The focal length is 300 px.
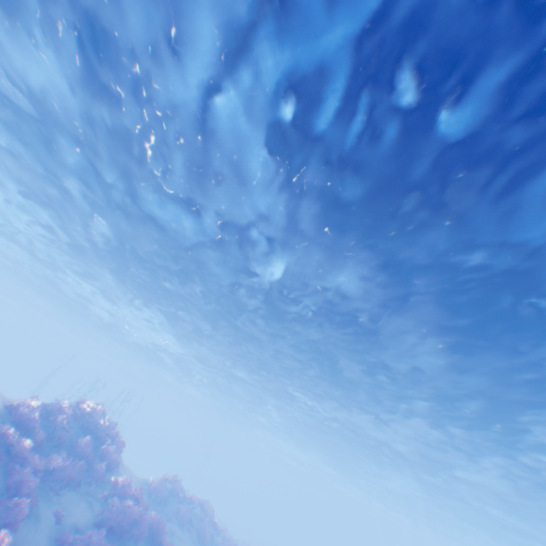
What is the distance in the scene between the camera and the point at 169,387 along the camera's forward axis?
5631 centimetres

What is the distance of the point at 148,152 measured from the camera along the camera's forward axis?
1187 centimetres

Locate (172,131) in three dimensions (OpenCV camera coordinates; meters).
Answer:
(-3.56, -5.02, 10.58)

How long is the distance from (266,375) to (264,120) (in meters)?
22.2

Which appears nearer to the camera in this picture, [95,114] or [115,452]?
[95,114]

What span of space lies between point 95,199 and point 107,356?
56253mm

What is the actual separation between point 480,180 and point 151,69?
390 inches

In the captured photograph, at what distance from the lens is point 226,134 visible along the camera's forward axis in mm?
9759

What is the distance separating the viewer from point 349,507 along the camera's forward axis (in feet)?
257

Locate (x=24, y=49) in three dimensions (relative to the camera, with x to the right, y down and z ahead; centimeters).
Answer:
(-892, -800, 1071)

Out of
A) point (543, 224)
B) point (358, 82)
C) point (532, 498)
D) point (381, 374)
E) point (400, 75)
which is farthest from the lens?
point (532, 498)

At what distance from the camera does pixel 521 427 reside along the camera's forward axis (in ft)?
49.5

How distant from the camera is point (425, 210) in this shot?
879 centimetres

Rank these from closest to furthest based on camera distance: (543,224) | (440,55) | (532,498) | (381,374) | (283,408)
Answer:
(440,55) → (543,224) → (381,374) → (532,498) → (283,408)

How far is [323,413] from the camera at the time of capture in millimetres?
27365

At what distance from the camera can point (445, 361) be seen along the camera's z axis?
13.7 meters

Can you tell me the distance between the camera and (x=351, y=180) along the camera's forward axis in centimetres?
907

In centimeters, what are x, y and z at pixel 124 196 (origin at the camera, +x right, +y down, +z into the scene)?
(-745, -384, 1486)

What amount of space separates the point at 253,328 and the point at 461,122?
1599cm

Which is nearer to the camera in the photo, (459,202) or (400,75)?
(400,75)

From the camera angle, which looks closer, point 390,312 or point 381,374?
point 390,312

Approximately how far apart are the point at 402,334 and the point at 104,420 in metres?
15.3

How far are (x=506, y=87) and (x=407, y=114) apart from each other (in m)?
1.86
